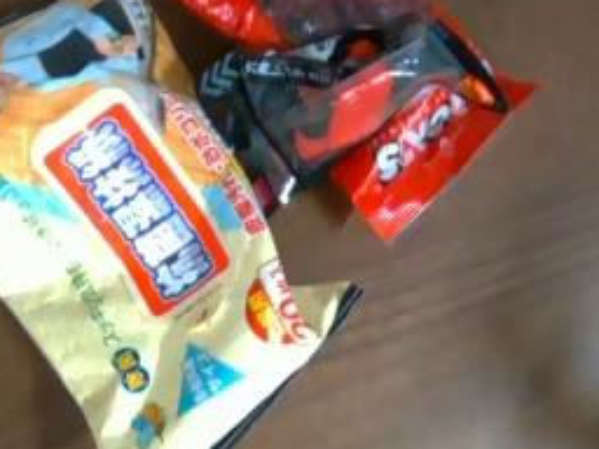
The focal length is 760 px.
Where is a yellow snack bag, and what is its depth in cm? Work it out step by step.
Position in the image: (78, 167)
Edges: (10, 307), (230, 159)
Apparent size = √((230 − 10)² + (307 − 159)²) = 265 px
True size ≈ 11.8 cm
Depth = focal length × true size ÷ apparent size = 760 × 11.8 ÷ 265 = 33.8 cm
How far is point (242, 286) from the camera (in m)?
0.312
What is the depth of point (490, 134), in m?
0.372
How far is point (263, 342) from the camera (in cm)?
30.9
